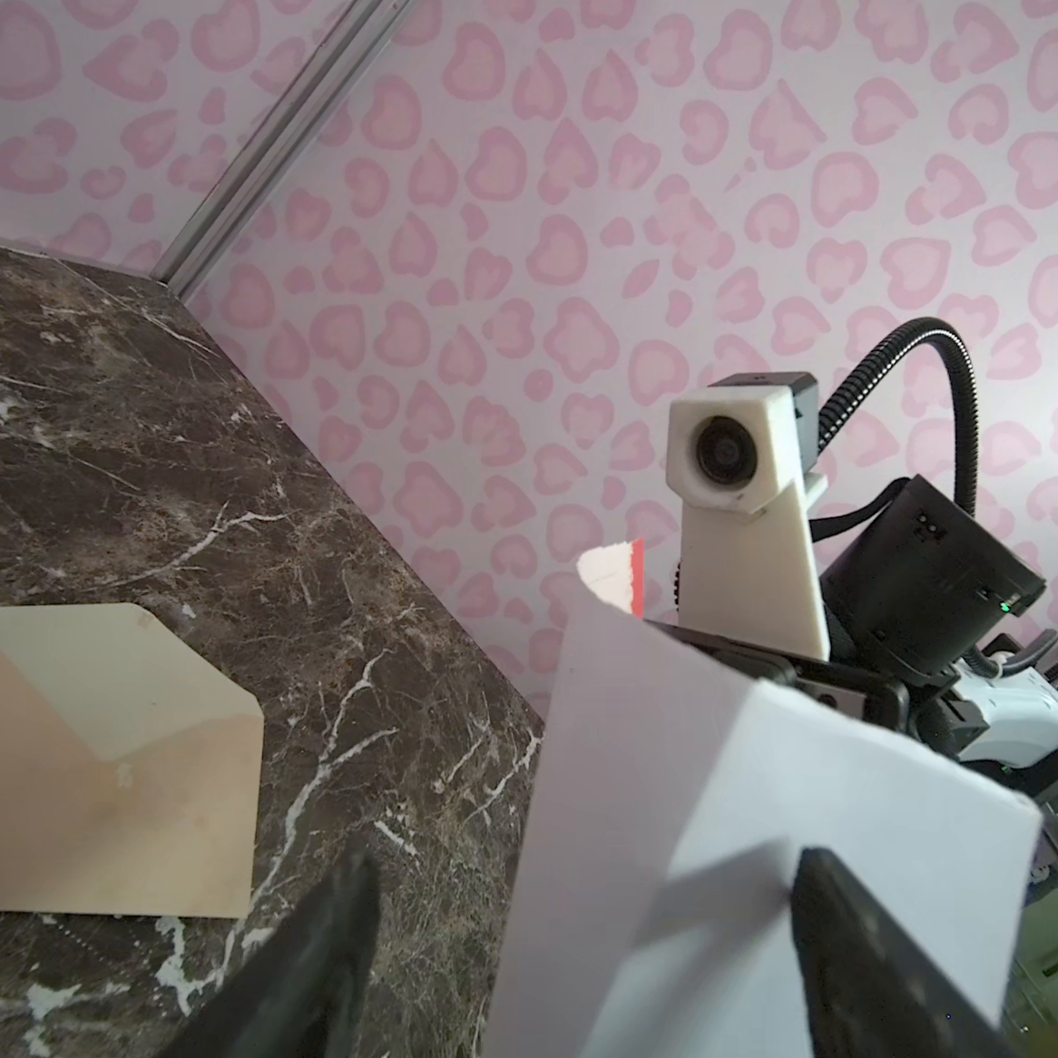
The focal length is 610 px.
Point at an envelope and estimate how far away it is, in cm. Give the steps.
Position in the image: (64, 780)
Endpoints: (30, 911), (40, 606)
Size in the image = √((40 - 30)² + (911 - 606)²) = 305 px
Physical size ≈ 14.7 cm
Distance = focal length × physical size / size in the image = 610 × 14.7 / 305 = 29.4 cm
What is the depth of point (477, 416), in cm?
74.0
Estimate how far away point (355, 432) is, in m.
0.755
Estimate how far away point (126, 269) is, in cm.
67.9
